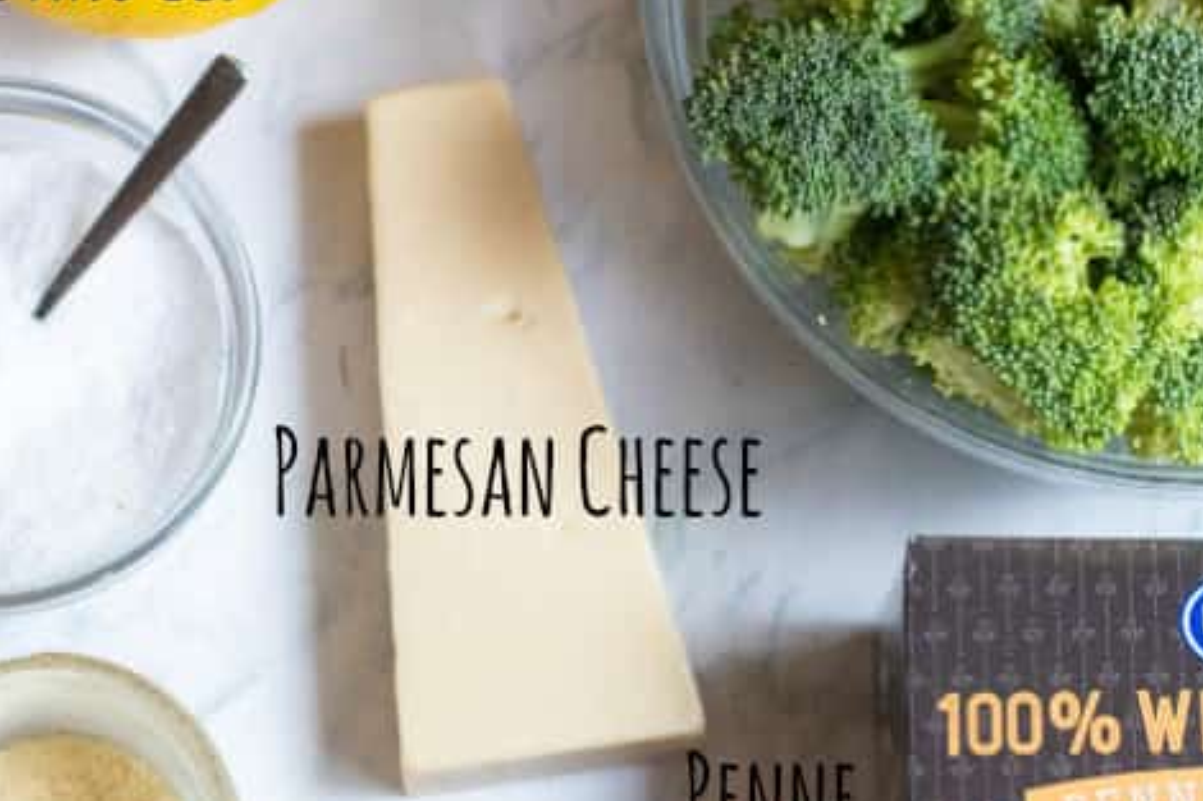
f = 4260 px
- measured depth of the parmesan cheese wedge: 791 mm
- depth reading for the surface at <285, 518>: 796 mm
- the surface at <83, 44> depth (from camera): 807 mm
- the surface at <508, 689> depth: 777 mm
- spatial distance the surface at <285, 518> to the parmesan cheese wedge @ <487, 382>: 46 mm
